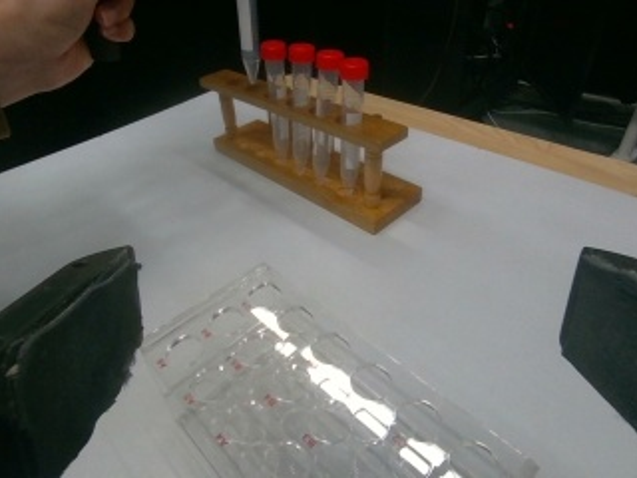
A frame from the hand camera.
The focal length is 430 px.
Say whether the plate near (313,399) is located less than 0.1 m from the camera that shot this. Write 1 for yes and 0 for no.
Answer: 0
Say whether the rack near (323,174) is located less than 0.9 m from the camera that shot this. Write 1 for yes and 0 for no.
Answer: 1
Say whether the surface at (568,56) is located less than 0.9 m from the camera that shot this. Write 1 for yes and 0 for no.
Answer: 0
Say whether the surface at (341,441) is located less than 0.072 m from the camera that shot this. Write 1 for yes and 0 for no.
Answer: 0
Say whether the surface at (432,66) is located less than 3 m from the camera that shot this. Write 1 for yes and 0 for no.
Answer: 1
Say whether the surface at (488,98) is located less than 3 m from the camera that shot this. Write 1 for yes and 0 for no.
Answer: 1
